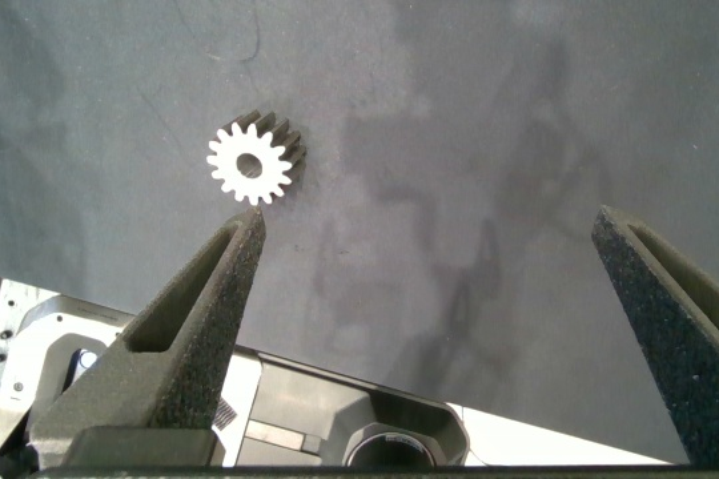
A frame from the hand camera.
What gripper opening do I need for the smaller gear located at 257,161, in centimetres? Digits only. 5.2
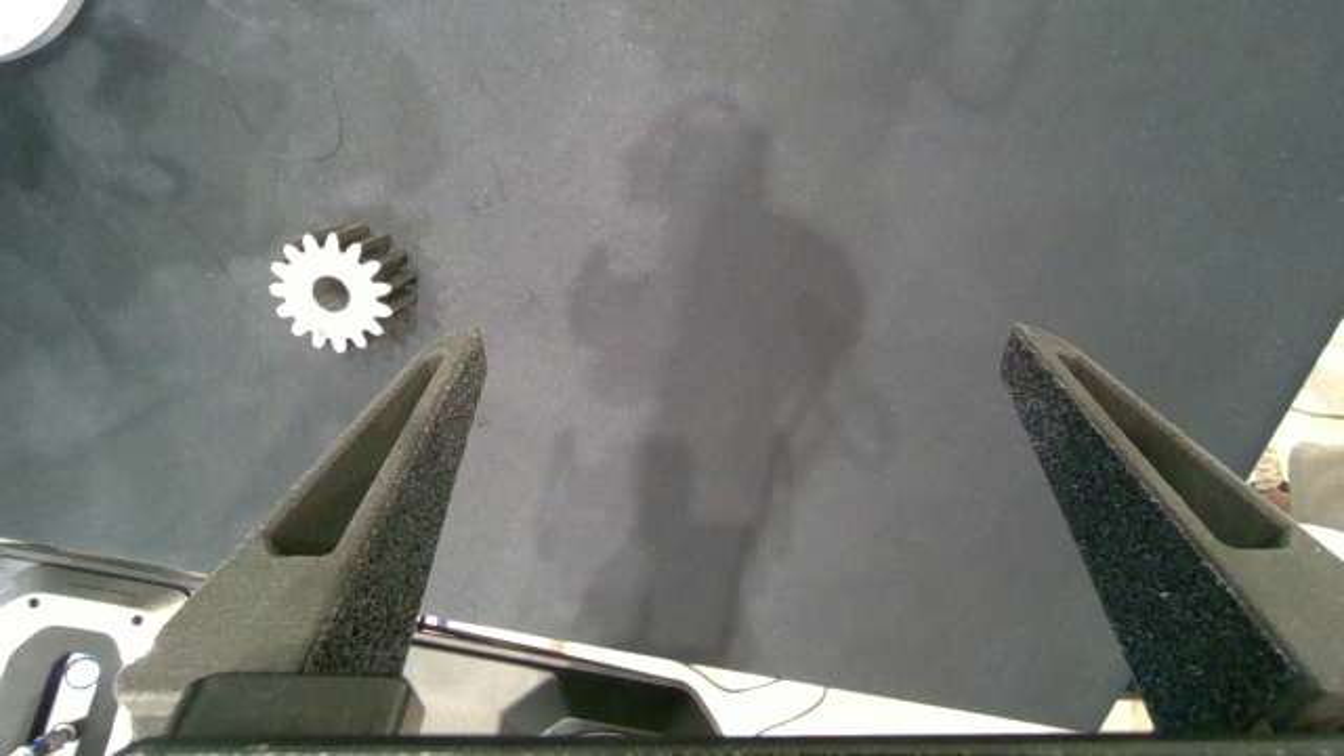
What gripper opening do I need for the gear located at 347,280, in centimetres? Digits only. 5.5
